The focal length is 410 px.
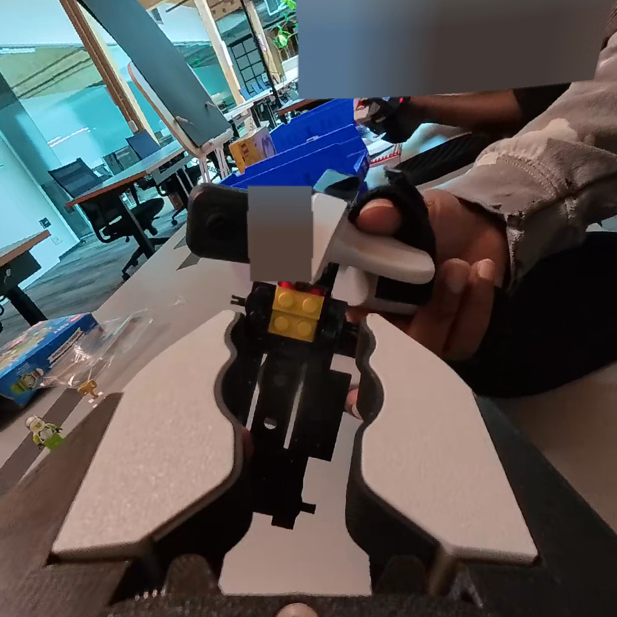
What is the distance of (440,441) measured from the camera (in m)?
0.079

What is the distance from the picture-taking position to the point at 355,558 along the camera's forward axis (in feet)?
0.666

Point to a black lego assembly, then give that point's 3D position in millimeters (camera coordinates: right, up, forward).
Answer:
(294, 392), at (-5, -31, 142)

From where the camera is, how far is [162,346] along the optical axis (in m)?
0.520

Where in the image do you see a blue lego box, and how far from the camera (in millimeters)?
[20, 366], 517 millimeters

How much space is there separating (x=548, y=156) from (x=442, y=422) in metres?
0.241

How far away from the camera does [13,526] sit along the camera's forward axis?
60 millimetres

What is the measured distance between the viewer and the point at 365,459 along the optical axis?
0.074 m

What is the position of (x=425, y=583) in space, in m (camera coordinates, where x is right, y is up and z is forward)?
(0.016, -0.039, 0.054)

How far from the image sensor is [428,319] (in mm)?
216

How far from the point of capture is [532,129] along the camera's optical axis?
11.36 inches

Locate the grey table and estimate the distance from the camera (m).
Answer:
(610, 467), 0.199 m

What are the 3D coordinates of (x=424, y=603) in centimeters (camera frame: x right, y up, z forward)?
(1.5, -3.7, 4.8)

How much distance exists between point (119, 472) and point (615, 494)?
22.2 cm

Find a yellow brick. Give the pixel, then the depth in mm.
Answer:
[294, 318], 134 mm

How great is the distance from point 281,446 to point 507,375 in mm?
174

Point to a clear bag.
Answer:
(100, 345)

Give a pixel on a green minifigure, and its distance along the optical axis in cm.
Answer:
(45,432), 38.9 cm

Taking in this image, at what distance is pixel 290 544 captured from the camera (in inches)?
8.79
